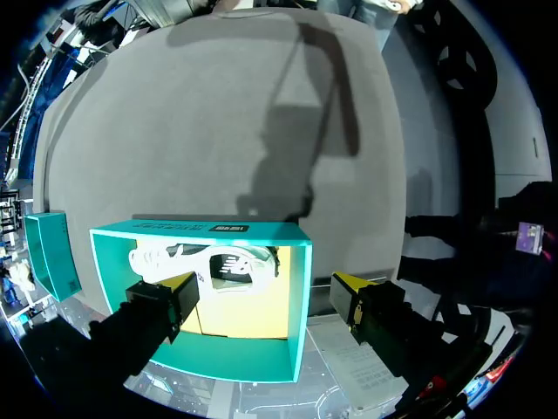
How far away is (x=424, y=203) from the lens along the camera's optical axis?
113.8 cm

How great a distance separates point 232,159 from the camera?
1.102 feet

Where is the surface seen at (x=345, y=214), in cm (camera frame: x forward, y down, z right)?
(35.2, 1.1, 14.6)

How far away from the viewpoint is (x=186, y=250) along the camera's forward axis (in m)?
0.266

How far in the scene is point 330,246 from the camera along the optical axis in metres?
0.357

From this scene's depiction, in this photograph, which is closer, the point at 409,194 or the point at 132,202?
the point at 132,202

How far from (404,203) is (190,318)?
0.576 m

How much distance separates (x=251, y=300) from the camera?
1.173 feet

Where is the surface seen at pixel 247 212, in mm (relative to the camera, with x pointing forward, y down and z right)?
(346, 7, -49)

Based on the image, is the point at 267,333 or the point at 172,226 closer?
the point at 172,226

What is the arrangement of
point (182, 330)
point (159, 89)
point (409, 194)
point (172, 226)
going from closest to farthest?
point (172, 226) < point (159, 89) < point (182, 330) < point (409, 194)

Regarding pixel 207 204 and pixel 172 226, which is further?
pixel 207 204

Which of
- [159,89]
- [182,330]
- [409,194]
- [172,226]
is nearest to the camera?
[172,226]

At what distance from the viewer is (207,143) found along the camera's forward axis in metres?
0.332

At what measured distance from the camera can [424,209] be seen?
44.94 inches

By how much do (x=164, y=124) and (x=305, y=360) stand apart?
67.1 centimetres

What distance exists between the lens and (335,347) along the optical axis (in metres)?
0.226

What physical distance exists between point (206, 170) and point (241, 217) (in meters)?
0.115

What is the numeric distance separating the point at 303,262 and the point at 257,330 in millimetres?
264

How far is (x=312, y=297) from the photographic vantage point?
36.4 centimetres

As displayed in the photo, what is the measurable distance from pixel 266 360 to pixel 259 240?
0.296m

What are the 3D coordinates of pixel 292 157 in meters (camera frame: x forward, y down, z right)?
(0.339, -0.097, 0.037)

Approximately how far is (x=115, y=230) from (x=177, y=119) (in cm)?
25.8
